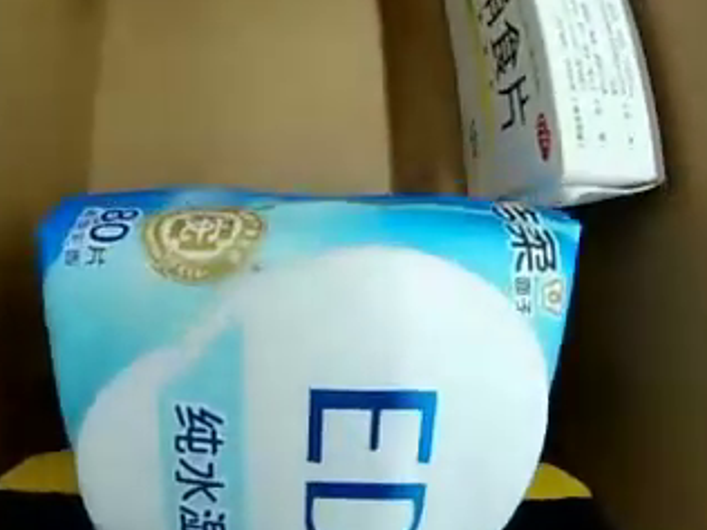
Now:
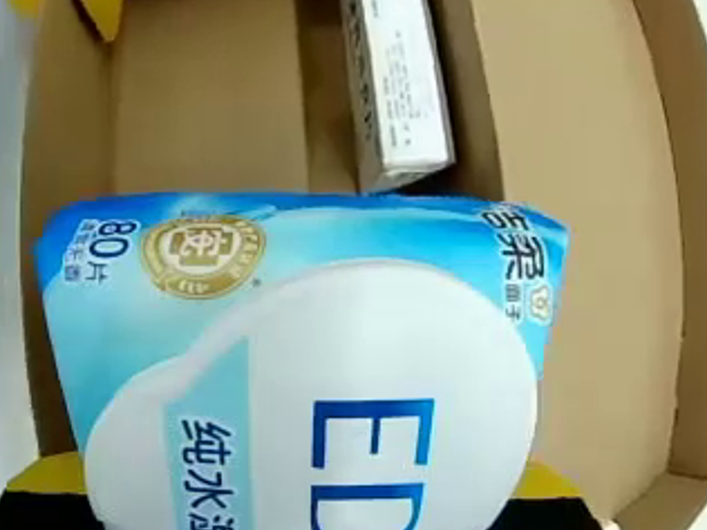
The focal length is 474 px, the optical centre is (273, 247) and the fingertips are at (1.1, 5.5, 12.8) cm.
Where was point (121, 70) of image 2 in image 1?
[107, 7]
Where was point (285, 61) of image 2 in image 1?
[356, 3]
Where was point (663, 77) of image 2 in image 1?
out of view
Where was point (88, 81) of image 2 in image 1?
[47, 12]
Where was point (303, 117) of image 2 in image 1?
[385, 84]
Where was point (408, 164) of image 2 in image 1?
[601, 179]
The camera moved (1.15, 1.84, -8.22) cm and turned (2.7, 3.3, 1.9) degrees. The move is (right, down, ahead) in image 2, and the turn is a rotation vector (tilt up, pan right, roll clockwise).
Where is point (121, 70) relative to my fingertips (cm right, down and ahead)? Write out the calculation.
In image 1: (107, 7)
Lens distortion: large, but it has little effect on this depth
Without the rotation = (107, 7) rotated by (-2.7, -3.3, -1.9) degrees = (72, 35)
Parallax in x = 72 − 121 = -49 px
Pixels from centre = 72 − 273 = -201 px
Depth = (focal length × move right − pixels from centre × move ahead) ÷ parallax = (474 × 1.15 − (-201) × (-8.22)) ÷ (-49) = (545.1 − 1652.22) ÷ (-49) = -1107.12 ÷ (-49) = 22.6 cm
Right of the camera ≈ -8.0 cm
Down from the camera ≈ -9.3 cm
From the fingertips = (right, down, depth) − fingertips = (-8.0, -9.3, 22.6) − (1.1, 5.5, 12.8) = (-9.1, -14.8, 9.8) cm
Would the fingertips close on that exact spot? no
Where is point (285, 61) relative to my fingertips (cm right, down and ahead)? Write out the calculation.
In image 1: (356, 3)
Lens distortion: too large to triangulate
Depth ≈ 23.2 cm
Right of the camera ≈ 0.6 cm
Down from the camera ≈ -9.7 cm
From the fingertips = (right, down, depth) − fingertips = (0.6, -9.7, 23.2) − (1.1, 5.5, 12.8) = (-0.5, -15.2, 10.4) cm
Would the fingertips close on that exact spot? no
